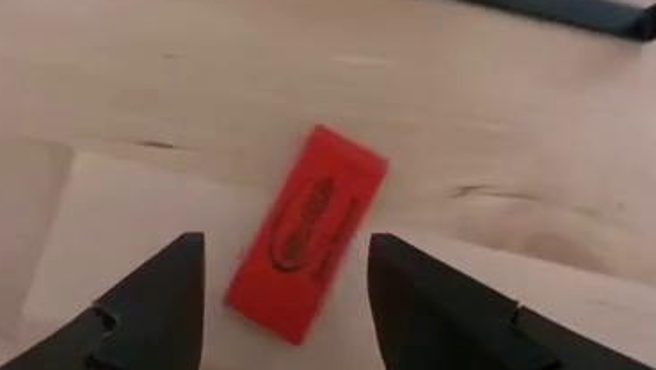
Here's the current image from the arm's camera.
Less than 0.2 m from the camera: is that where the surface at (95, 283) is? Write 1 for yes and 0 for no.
1
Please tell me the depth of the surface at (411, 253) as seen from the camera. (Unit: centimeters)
10.0 cm.
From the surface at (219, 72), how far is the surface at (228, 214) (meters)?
0.037 m.
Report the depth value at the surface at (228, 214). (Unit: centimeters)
13.3 cm.
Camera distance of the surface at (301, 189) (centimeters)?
13.6 cm.
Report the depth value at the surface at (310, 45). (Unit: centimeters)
15.1 cm.
